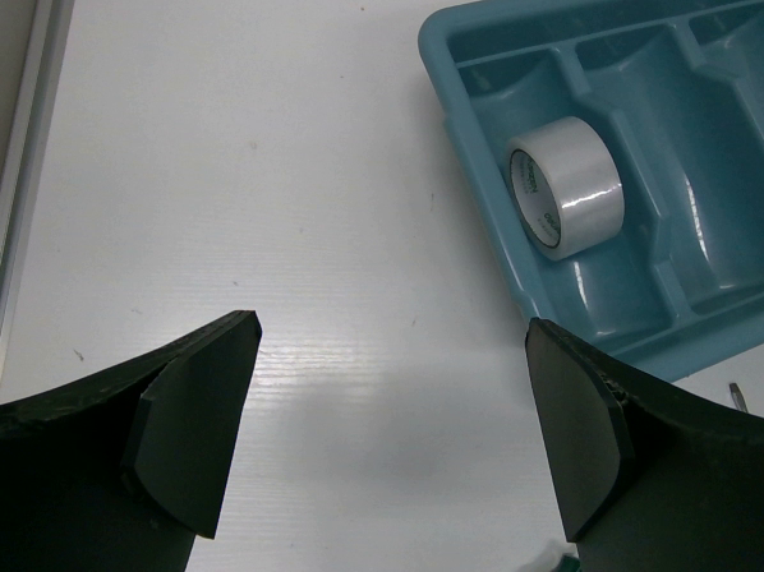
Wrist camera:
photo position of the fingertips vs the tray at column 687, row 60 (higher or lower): lower
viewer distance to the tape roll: 33.8 cm
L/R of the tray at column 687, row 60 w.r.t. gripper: right
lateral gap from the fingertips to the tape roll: 11.1 cm to the right
